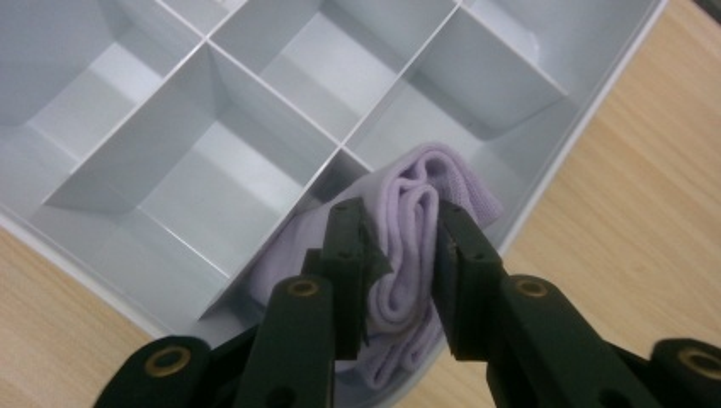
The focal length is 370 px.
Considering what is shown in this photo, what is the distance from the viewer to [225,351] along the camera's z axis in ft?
0.204

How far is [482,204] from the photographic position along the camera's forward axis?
108 millimetres

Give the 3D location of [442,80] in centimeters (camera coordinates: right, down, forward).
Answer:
(4.4, -6.6, 19.6)

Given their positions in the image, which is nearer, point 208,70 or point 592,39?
point 208,70

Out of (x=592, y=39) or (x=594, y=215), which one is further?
(x=594, y=215)

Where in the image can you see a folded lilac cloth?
(451, 181)

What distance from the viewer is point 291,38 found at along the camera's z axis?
0.634ft

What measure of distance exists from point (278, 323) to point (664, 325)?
0.252 metres

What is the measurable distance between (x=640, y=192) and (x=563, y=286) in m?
0.079

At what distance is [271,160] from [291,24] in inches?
2.68

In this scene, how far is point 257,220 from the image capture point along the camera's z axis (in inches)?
7.09

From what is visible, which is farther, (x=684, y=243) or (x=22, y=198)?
(x=684, y=243)

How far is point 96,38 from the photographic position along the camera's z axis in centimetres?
16.9

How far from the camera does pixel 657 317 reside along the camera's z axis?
21.4 cm

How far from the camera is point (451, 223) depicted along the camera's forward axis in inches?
3.33

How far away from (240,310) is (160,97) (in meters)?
0.092

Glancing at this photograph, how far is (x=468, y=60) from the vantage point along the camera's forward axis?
0.173 metres

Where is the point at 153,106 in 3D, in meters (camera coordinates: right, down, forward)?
(-0.073, -0.035, 0.131)
